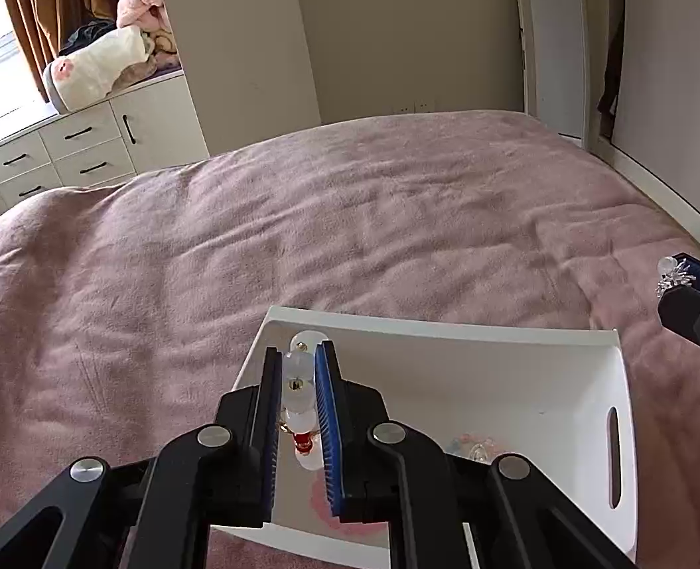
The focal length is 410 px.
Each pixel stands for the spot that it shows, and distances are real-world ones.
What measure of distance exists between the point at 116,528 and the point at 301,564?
0.876 feet

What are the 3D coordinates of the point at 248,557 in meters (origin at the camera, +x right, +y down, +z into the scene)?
(-0.071, 0.220, 0.266)

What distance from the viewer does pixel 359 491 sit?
0.072 metres

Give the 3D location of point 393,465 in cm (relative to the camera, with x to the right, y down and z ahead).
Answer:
(1.0, 3.7, 7.7)

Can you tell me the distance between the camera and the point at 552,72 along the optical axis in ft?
4.482

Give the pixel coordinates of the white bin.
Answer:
(586, 348)

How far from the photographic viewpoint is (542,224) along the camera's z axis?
49.8cm

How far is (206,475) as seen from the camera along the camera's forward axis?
7.1cm

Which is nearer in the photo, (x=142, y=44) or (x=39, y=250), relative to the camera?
(x=39, y=250)

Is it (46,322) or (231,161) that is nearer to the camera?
(46,322)

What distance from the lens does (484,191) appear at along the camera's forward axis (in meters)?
0.558

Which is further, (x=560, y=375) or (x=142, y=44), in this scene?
(x=142, y=44)

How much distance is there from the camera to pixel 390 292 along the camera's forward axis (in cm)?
45.2

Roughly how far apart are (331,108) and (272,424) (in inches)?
52.14

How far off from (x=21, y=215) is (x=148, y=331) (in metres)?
0.414

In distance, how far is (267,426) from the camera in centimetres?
8.8

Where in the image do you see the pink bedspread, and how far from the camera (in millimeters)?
[153,274], 500 millimeters

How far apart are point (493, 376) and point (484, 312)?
0.378ft

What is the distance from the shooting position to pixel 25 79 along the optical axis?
4.802ft
